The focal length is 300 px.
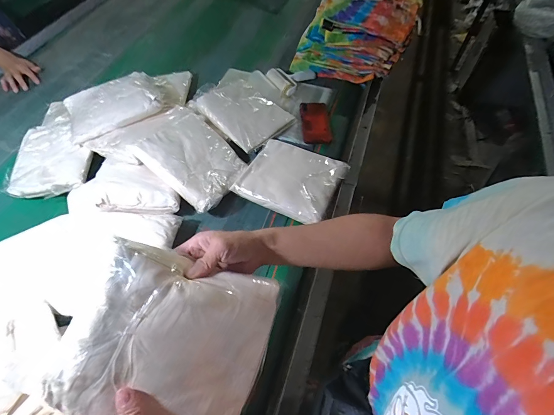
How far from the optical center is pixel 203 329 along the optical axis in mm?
361

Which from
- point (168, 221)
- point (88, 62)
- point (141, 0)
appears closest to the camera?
point (168, 221)

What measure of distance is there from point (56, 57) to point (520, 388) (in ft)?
4.703

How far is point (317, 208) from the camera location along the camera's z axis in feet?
2.162

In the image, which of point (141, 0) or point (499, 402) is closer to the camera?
point (499, 402)

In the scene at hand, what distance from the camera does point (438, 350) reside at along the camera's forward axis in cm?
30.8

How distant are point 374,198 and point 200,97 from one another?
1282 mm

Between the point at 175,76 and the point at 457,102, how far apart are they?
82.85 inches

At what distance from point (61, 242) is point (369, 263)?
2.053 feet

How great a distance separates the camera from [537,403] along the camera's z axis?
193 mm

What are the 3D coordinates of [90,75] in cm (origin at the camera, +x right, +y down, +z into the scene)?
(-62.2, -44.1, 99.2)

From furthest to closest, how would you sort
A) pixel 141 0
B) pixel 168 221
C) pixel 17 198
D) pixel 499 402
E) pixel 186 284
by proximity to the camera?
pixel 141 0
pixel 17 198
pixel 168 221
pixel 186 284
pixel 499 402

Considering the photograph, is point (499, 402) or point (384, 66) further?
point (384, 66)

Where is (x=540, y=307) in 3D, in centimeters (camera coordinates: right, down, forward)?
(19.1, 7.3, 21.5)

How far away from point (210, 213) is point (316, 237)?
0.340 m

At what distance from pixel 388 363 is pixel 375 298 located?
2.912 ft

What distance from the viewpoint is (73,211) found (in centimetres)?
66.8

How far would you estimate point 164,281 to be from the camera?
352 mm

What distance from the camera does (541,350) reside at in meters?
0.203

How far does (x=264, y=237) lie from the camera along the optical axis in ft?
1.399

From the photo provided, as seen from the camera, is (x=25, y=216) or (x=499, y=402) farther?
(x=25, y=216)

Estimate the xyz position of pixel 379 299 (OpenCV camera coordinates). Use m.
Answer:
(0.419, 0.376, 1.220)

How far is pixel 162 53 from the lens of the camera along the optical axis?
142.7cm
